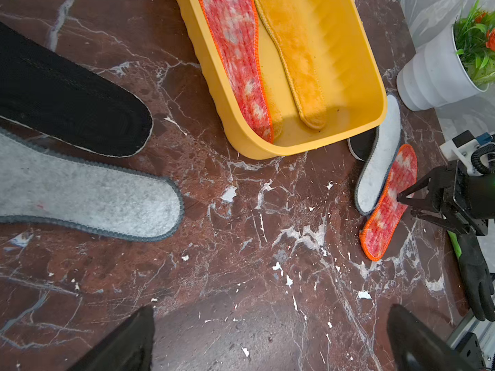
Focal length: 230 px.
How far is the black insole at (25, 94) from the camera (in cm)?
18.6
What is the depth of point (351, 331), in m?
0.317
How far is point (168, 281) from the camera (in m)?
0.223
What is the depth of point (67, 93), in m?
0.204
